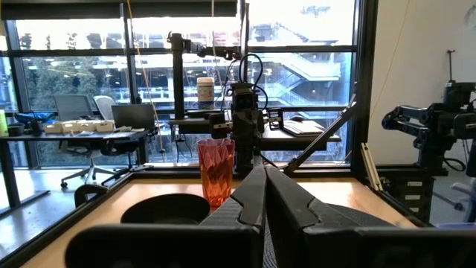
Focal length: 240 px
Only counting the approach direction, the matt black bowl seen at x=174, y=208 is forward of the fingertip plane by 328 millimeters.
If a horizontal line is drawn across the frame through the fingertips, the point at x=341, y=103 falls above it.
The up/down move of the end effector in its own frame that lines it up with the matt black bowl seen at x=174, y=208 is 261 millimeters down.
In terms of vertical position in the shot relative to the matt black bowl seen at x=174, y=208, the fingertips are further up.
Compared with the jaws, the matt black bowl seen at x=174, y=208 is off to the left.
